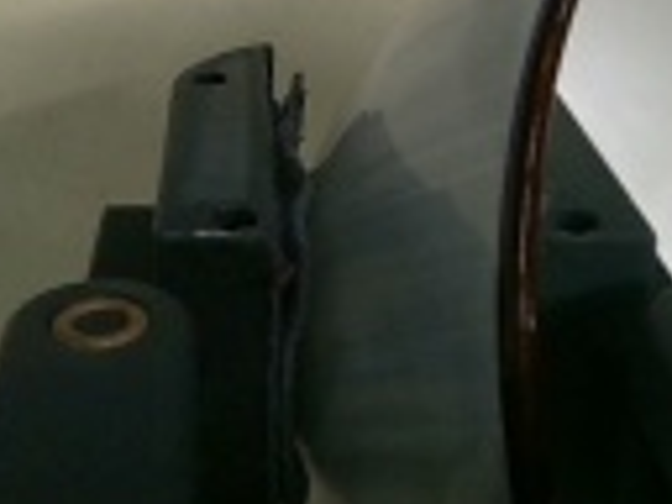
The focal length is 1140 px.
Could you estimate how far the point at (606, 296) is from the camera in millimetres? Tell me briefly.
=> Roughly 83 mm from the viewpoint.
Could you estimate how far the point at (28, 55) is from the camera in millimetres? Tell me briefly.
=> Roughly 137 mm from the viewpoint.
Could you estimate how far the point at (643, 60) is from the camera in millimetres? Tell me briefly.
=> Roughly 170 mm from the viewpoint.
Could you estimate how far the point at (401, 459) is from the camera in millimetres? Tell me briefly.
=> Roughly 83 mm from the viewpoint.
Could you estimate how far the point at (39, 207) is from the camera in millimetres? Tell me briefly.
=> Roughly 132 mm from the viewpoint.
